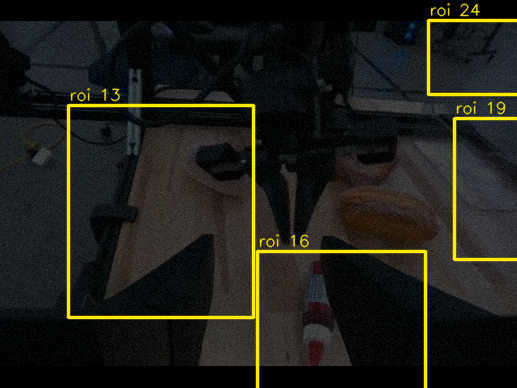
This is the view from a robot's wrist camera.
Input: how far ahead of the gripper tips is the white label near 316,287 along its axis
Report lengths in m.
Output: 0.208 metres
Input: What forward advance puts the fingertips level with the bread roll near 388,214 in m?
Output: 0.297 metres
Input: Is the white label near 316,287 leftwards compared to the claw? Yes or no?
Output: no
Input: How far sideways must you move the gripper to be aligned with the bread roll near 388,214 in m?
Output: right 0.194 metres
